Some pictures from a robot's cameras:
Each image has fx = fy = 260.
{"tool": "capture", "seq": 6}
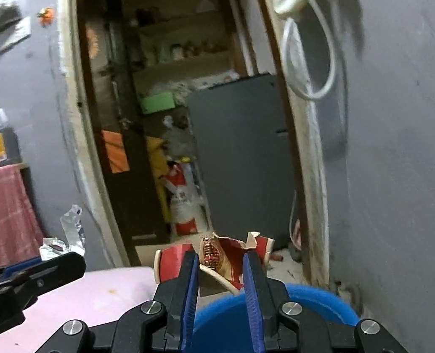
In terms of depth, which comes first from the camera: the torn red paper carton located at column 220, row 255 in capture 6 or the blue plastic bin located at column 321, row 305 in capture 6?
the torn red paper carton
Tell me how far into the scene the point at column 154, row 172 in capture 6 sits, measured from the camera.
approx. 170.3 cm
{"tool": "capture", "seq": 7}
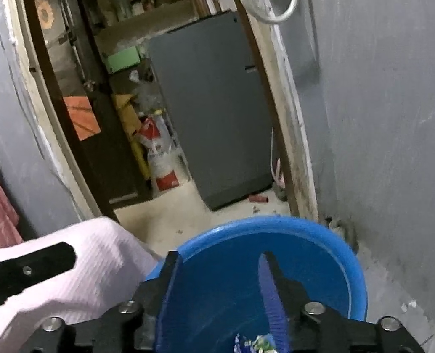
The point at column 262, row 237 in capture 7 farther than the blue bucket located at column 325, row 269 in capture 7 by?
approx. 7.1 cm
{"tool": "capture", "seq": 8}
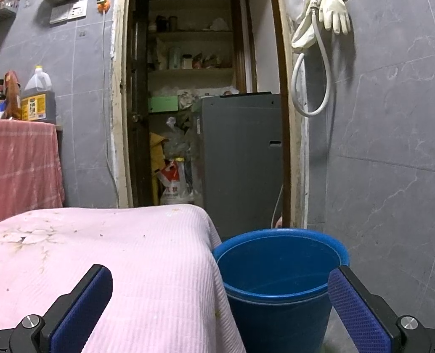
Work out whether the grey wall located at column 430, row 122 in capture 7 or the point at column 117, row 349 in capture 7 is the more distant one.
the grey wall located at column 430, row 122 in capture 7
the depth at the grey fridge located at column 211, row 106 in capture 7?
approx. 107.3 cm
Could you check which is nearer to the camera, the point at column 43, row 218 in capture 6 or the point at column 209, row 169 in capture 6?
the point at column 43, row 218 in capture 6
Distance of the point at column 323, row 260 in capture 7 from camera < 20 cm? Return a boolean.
false
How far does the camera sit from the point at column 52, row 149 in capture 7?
approx. 68.1 cm
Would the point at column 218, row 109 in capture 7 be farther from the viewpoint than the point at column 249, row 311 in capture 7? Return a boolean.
true
